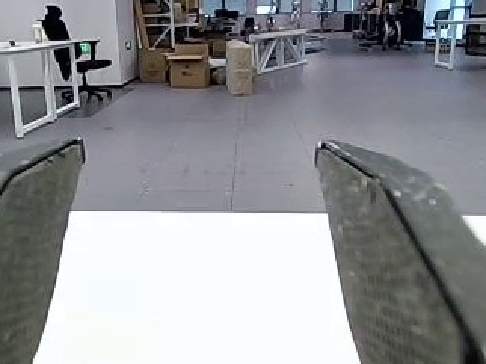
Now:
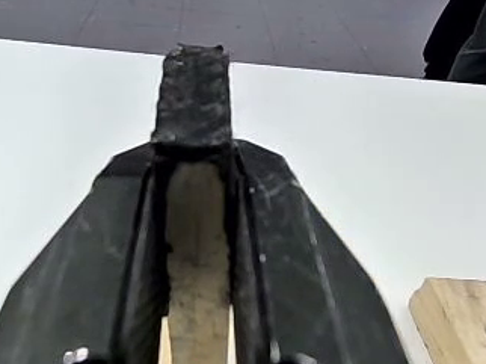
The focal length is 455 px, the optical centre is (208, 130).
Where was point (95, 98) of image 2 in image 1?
[96, 260]
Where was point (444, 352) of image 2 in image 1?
out of view
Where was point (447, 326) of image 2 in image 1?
out of view
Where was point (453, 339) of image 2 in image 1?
out of view
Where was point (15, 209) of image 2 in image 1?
out of view
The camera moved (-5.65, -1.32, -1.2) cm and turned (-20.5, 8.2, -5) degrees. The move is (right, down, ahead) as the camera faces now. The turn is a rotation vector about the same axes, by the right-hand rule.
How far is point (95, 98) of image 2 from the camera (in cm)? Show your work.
Match in image 1: (96, 260)
Lens distortion: small
Corrected for the turn = (96, 260) rotated by (20.5, -8.2, 5) degrees = (24, 83)
Shift in x = 24 − 95 = -71 px
Pixels from centre = 24 − 208 = -184 px
Depth = (focal length × move right − pixels from centre × move ahead) / shift = (455 × (-5.65) − (-184) × (-1.2)) / (-71) = (-2570.75 − 220.8) / (-71) = -2791.55 / (-71) = 39.3 cm
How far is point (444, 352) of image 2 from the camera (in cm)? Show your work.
Match in image 1: out of view, so can't triangulate
Depth by eye ≈ 22.1 cm
